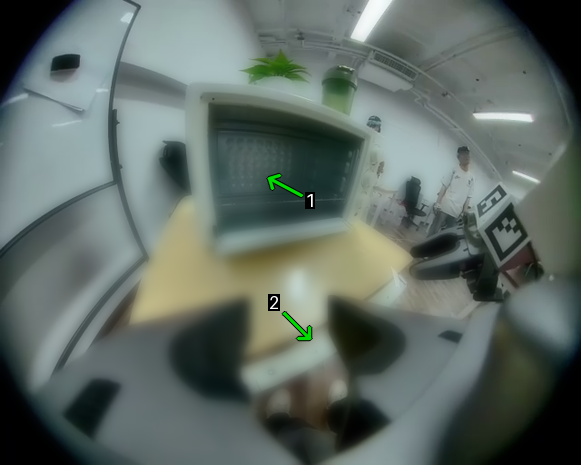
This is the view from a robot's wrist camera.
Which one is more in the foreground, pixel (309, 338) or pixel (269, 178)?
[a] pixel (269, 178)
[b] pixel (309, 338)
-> [b]
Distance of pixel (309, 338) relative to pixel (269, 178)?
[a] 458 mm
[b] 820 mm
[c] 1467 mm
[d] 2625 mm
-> [a]
